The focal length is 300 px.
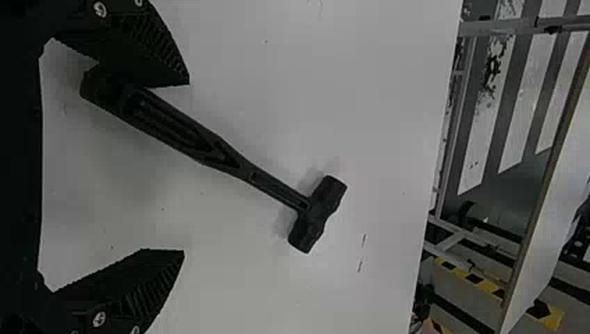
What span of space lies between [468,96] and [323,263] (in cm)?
205.9

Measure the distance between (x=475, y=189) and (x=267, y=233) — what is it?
2.725 metres

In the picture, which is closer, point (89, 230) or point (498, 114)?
point (89, 230)

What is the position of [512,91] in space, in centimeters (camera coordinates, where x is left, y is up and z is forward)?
(-174.8, 60.0, 240.2)

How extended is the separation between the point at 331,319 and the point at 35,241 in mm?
339

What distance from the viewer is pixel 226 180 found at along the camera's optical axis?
21.9 centimetres

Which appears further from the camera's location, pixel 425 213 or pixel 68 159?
pixel 425 213

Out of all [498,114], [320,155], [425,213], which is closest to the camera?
[320,155]

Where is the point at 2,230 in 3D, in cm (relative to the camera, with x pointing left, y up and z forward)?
(7.8, -1.7, 7.9)

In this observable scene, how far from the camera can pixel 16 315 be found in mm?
81

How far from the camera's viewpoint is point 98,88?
145mm

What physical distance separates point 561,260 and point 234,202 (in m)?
2.707

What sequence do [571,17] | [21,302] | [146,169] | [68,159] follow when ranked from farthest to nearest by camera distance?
[571,17]
[146,169]
[68,159]
[21,302]

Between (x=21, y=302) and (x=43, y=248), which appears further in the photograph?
(x=43, y=248)

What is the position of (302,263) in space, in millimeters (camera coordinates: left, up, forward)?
(-7, -97, 298)

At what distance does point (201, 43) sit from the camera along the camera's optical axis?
0.182 m

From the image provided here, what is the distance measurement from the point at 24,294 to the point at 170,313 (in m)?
0.161

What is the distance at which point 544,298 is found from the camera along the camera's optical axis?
194.3 cm

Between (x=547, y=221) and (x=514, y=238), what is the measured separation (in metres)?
1.587

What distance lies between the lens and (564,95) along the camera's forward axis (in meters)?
3.273

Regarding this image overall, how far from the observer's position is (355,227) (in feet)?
1.091

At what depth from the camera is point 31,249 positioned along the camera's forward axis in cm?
8.4

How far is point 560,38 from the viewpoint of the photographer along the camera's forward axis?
2.703m
